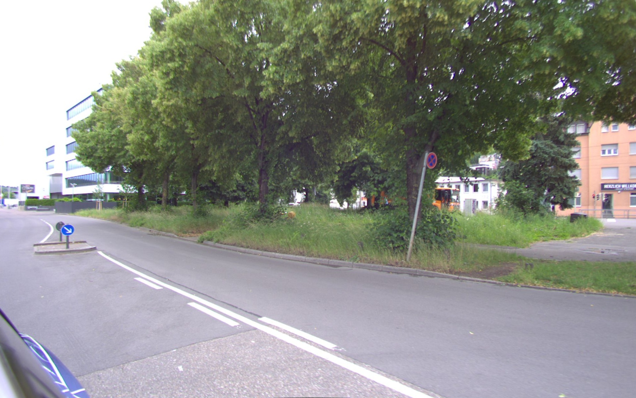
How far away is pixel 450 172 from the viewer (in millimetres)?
10245

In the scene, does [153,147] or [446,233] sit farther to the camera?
[153,147]

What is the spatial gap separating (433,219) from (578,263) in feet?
12.9

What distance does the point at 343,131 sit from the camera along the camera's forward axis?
1404cm

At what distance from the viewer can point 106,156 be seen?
86.8 feet

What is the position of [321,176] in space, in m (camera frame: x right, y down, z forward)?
(0.45, -1.14, 18.53)

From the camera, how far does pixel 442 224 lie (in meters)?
9.83

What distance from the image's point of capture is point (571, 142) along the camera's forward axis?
21290 mm

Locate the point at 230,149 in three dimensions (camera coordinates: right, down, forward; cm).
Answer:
(-417, -237, 1670)

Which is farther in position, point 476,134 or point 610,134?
point 610,134

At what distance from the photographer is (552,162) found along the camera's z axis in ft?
70.1

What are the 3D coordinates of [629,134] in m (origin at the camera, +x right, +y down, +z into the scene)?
(42.59, -8.31, 44.47)

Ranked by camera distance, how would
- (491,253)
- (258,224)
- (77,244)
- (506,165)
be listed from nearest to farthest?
(491,253)
(258,224)
(77,244)
(506,165)

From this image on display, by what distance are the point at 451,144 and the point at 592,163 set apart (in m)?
50.6

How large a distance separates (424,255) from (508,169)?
17.9 meters

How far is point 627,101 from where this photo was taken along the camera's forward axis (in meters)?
10.2

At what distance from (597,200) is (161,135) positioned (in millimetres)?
55827

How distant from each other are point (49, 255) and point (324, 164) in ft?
41.0

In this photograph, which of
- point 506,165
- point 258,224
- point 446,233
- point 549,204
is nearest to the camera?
point 446,233

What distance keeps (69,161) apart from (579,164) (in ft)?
284

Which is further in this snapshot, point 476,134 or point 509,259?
point 476,134

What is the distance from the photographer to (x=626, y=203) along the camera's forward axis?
4450 cm

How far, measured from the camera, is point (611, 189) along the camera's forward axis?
45.3 m
